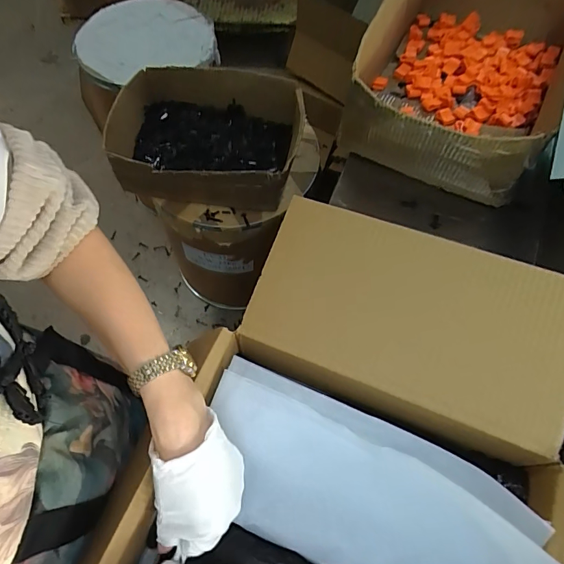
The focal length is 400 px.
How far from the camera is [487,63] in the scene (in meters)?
0.790

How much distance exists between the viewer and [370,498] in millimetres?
361

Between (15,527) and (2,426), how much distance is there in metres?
0.057

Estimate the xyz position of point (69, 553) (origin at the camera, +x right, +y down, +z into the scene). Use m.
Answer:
(-0.191, 0.244, 0.336)

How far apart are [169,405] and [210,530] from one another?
0.102 metres

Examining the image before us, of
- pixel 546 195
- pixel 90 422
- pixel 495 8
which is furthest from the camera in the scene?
pixel 495 8

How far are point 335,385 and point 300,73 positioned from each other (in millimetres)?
1906

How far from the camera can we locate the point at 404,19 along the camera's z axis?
0.761 metres

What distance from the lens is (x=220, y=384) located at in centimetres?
38.6

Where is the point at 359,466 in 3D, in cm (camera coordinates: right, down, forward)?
(6.9, 16.8, 36.6)

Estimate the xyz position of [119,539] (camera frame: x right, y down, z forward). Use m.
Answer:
(-0.135, 0.213, 0.313)

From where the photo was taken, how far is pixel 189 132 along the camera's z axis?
101.7cm

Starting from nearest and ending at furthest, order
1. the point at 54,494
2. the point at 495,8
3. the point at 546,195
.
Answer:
the point at 54,494
the point at 546,195
the point at 495,8

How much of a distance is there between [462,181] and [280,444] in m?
0.470

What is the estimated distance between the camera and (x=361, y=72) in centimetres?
64.3

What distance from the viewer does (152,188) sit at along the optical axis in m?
0.922

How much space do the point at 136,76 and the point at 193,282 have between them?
0.653 metres

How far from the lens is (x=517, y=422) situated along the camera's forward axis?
0.363 metres

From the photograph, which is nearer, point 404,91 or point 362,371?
point 362,371

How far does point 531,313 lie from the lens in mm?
388

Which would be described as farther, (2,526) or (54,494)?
(54,494)

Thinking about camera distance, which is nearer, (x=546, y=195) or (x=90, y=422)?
(x=90, y=422)

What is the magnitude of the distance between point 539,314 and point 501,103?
499 mm
